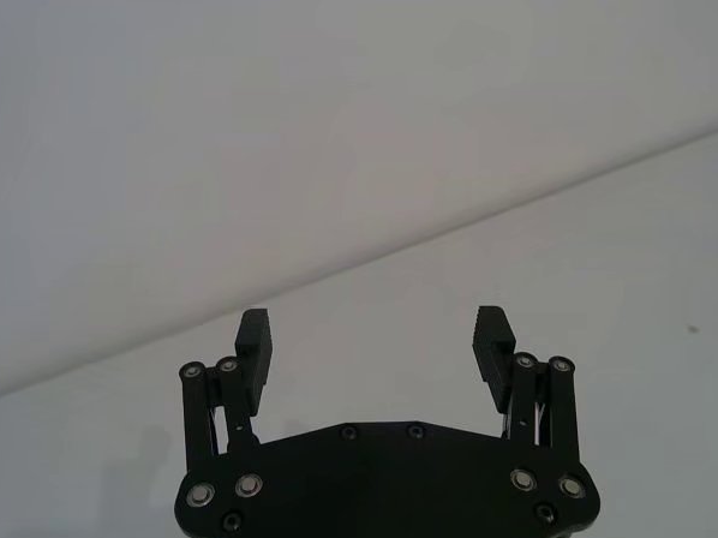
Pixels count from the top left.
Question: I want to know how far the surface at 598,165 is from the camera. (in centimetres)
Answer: About 45.2 centimetres

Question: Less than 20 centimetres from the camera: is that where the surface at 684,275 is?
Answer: No

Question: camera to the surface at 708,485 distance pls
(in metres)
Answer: About 0.240 metres

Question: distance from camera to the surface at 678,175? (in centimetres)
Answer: About 44.0 centimetres

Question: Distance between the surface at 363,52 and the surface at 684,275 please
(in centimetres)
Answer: About 28.0 centimetres

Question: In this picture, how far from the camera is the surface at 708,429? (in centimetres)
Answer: About 26.1 centimetres

